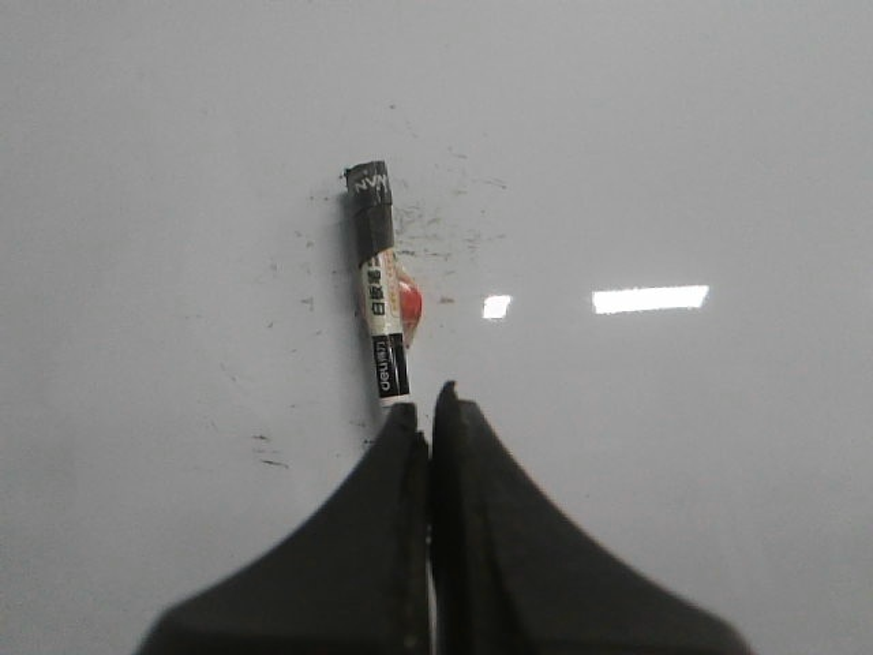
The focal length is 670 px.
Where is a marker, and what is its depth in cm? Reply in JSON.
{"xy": [368, 187], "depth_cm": 30.8}
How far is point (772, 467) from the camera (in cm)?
32.9
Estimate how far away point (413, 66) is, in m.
0.341
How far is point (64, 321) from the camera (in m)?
0.329
